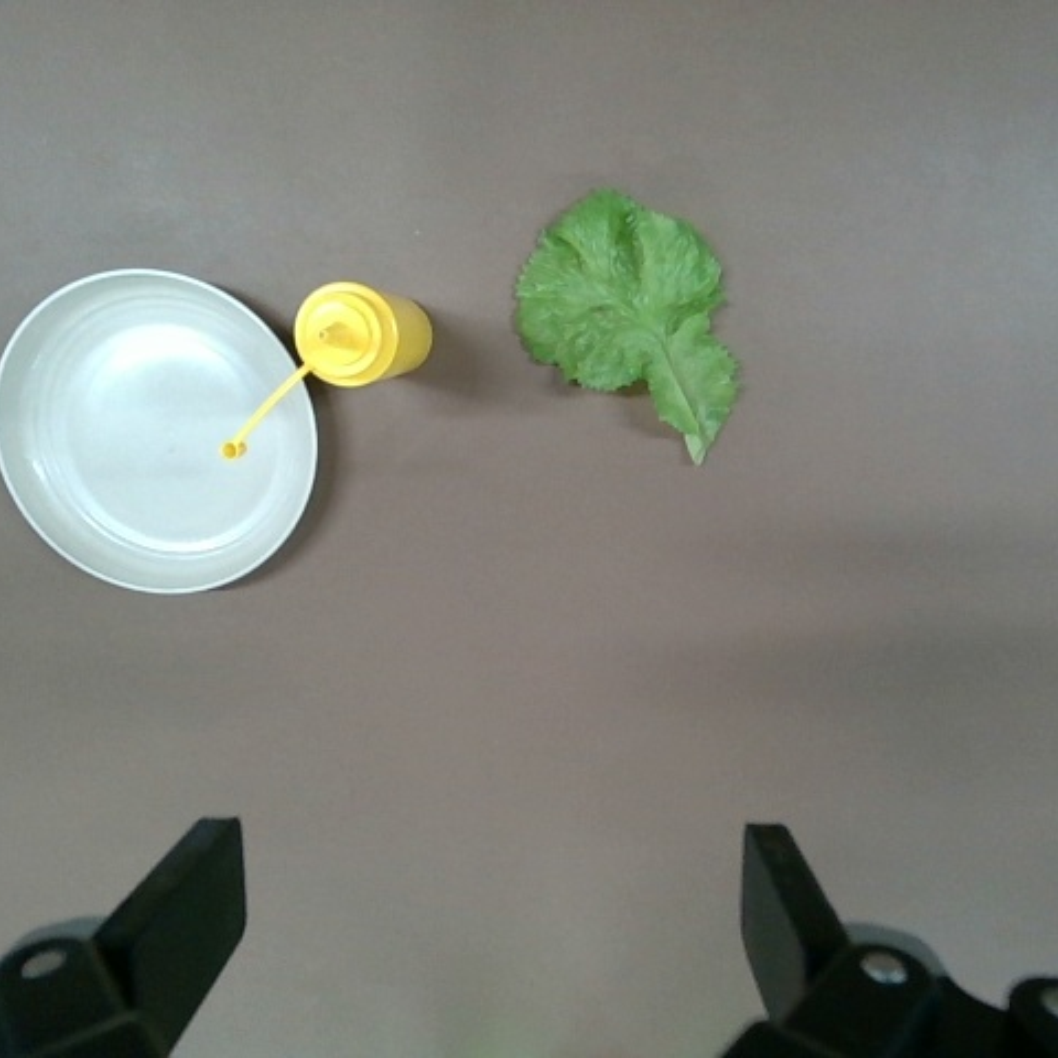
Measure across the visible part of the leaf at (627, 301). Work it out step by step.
True span: about 14.4 cm
Edge pixels: (538, 244), (736, 371)
Span in the image = sqrt((736 - 538)^2 + (371 - 244)^2) = 235 px
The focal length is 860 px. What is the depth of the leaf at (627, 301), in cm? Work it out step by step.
Distance = focal length * true span / span in the image = 860 * 14.4 / 235 = 52.7 cm
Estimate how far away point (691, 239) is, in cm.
50.0
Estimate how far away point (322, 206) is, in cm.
51.4
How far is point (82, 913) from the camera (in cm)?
61.8
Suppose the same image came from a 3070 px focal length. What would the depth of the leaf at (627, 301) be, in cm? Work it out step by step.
Distance = focal length * true span / span in the image = 3070 * 14.4 / 235 = 188.1 cm
